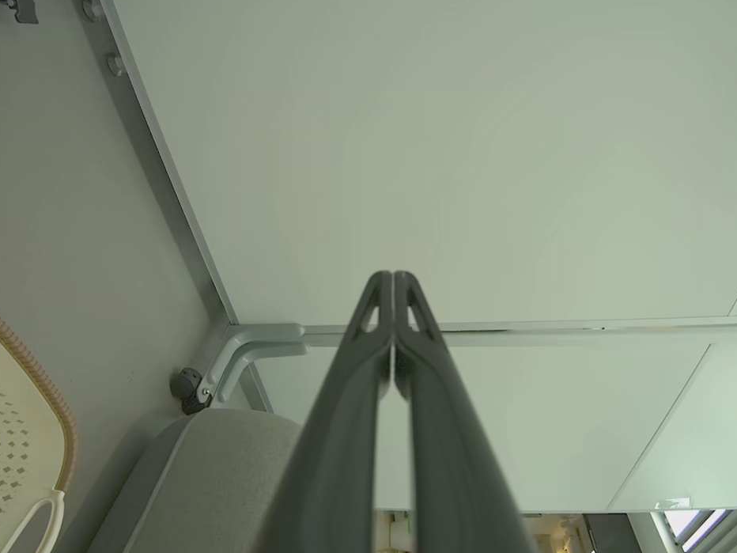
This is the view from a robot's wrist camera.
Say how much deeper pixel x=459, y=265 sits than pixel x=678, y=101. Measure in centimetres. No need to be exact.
Around 24 centimeters.
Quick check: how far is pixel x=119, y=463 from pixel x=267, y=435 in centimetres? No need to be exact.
Around 25 centimeters.
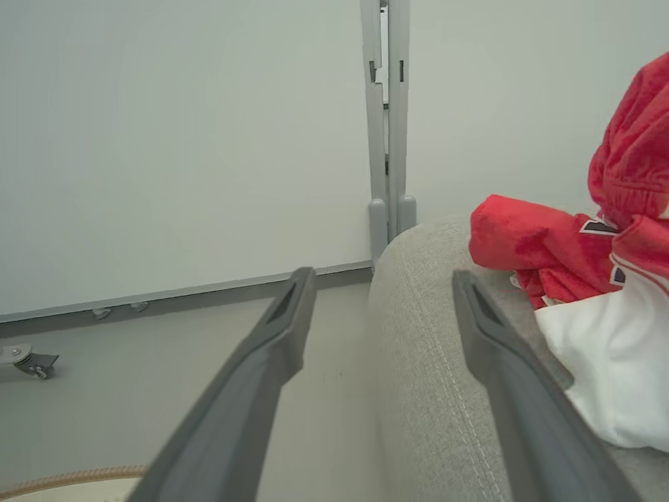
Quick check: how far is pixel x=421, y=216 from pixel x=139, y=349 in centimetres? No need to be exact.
Around 68 centimeters.
